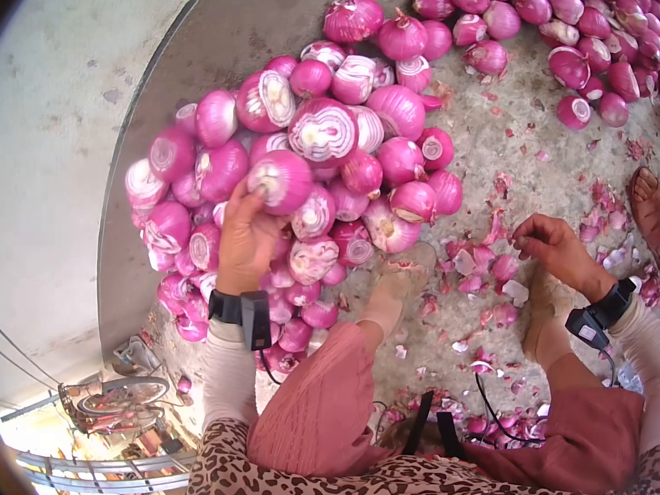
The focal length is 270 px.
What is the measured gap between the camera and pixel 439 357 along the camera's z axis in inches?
21.00

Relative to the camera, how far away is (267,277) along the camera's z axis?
19.60 inches

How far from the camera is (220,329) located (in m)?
0.311

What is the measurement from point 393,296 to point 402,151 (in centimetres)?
25.3

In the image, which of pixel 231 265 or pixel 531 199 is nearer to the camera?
pixel 231 265

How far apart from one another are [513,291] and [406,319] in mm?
229

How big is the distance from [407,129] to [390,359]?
49.0cm

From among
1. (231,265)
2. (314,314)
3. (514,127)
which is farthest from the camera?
(314,314)

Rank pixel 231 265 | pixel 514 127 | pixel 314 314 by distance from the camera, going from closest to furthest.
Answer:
pixel 231 265
pixel 514 127
pixel 314 314

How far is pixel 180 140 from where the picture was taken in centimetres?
36.2

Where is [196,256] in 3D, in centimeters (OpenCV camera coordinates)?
(-22.1, 1.7, 41.4)

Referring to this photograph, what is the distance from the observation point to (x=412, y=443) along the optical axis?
1.170ft

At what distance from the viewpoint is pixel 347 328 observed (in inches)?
12.10

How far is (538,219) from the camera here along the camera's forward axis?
0.880 ft

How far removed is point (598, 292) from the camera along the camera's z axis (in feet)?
0.646

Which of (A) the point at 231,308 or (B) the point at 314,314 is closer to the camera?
(A) the point at 231,308

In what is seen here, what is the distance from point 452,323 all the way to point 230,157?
508mm

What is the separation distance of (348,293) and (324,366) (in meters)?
0.334

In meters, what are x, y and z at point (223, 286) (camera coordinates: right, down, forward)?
(-0.130, 0.047, 0.311)

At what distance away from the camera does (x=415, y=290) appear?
19.06 inches

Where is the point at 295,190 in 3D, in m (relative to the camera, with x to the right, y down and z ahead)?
(-0.040, -0.063, 0.302)

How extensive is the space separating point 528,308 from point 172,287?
2.333ft
